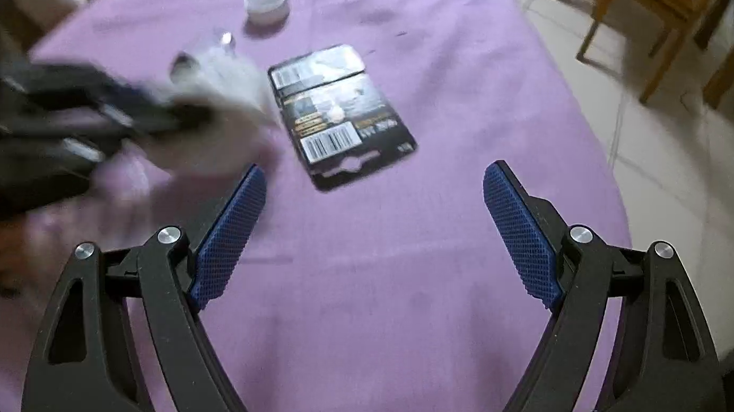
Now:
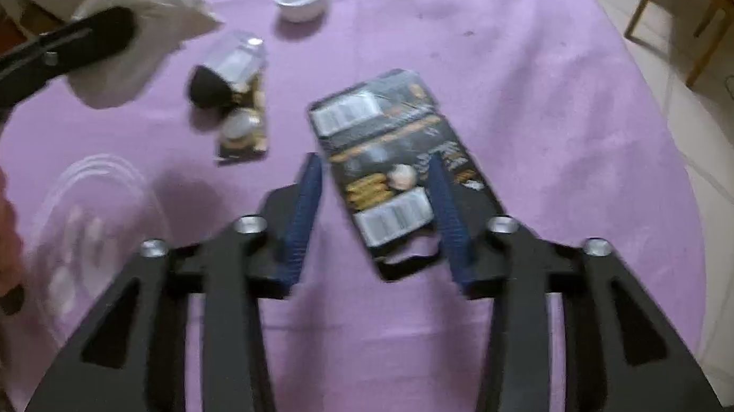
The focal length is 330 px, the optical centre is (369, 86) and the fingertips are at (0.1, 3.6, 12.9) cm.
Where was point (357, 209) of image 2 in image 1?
[300, 136]
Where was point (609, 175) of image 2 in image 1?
[516, 138]
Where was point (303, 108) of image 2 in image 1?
[264, 71]
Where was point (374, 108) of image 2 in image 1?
[317, 70]
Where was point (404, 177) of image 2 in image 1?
[337, 114]
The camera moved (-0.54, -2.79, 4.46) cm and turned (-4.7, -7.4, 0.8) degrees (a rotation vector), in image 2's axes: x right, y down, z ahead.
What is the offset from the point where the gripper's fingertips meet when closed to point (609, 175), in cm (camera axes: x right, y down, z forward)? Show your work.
Match in image 1: (516, 138)
Lens distortion: too large to triangulate
Estimated depth ≈ 12.4 cm
Right of the camera ≈ 11.6 cm
Down from the camera ≈ 4.3 cm
Offset = (right, down, depth) - fingertips = (11.6, 4.3, 12.4) - (0.1, 3.6, 12.9) = (11.5, 0.7, -0.5) cm
Between the fingers? no
